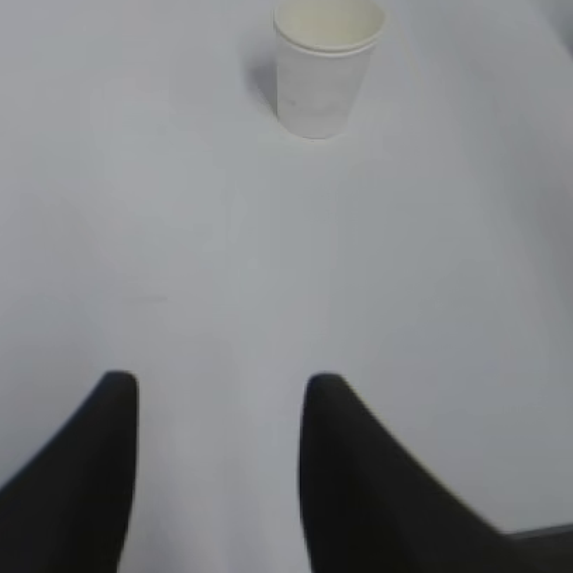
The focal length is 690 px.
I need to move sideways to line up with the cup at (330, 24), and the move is 3 in to the right.
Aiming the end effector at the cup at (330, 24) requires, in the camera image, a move up.
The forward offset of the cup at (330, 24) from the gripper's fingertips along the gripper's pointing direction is 15 in.
